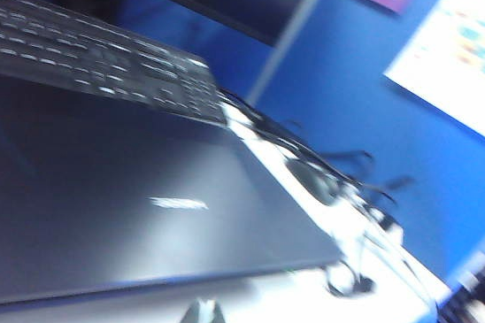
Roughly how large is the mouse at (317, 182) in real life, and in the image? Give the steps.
Actual size: about 9.0 cm
Endpoints: (286, 160), (335, 195)
Size in pixels = sqrt((335 - 286)^2 + (195 - 160)^2) = 60 px
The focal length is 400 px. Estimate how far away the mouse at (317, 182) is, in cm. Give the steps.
Depth = focal length * actual size / size in pixels = 400 * 9.0 / 60 = 60.0 cm
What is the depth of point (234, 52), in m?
0.899
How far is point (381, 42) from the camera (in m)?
0.821
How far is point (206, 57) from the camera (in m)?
0.858
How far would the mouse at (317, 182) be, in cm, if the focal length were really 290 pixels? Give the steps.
Depth = focal length * actual size / size in pixels = 290 * 9.0 / 60 = 43.5 cm
